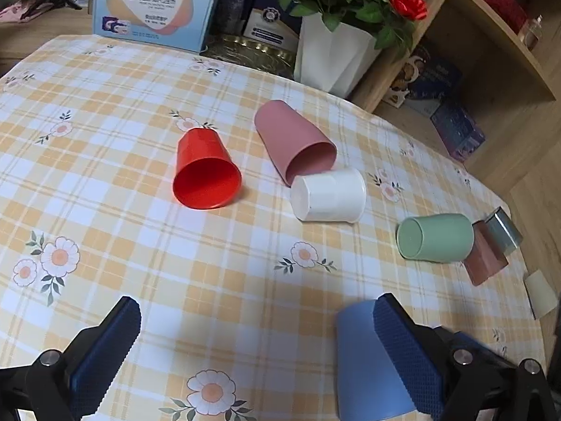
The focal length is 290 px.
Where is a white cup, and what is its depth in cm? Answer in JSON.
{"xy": [333, 195], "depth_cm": 29.1}
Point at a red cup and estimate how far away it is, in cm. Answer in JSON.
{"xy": [206, 180], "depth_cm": 30.3}
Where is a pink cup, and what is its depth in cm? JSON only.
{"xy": [299, 149], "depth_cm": 29.7}
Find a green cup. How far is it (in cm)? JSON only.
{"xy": [443, 238], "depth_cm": 31.1}
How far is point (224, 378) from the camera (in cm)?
20.5
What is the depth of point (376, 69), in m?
0.48
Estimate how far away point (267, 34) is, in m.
0.66
